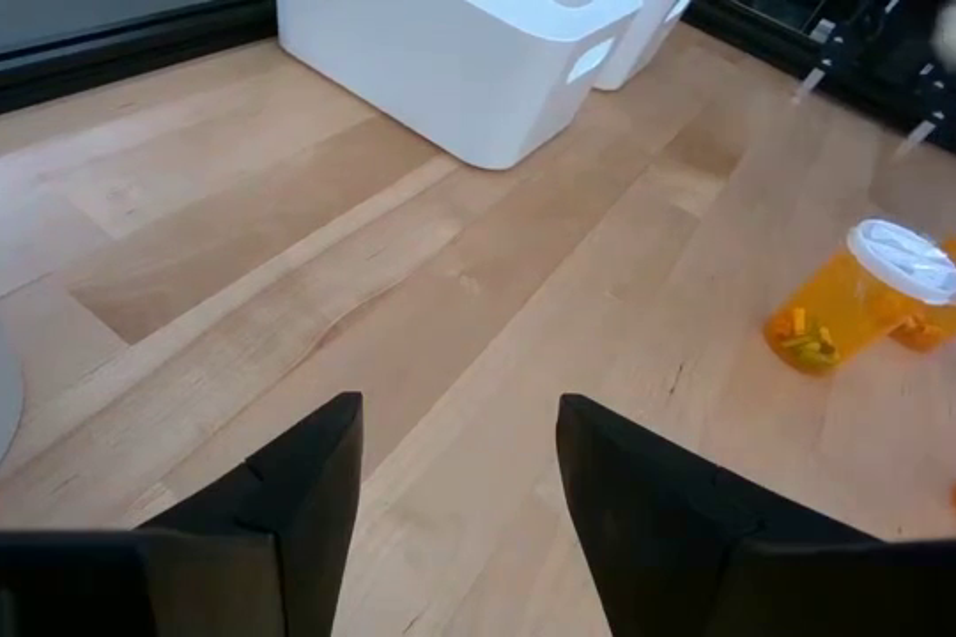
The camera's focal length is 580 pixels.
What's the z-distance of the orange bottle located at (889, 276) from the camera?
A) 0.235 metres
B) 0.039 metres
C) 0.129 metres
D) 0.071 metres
A)
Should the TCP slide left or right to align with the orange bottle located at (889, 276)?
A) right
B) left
A)
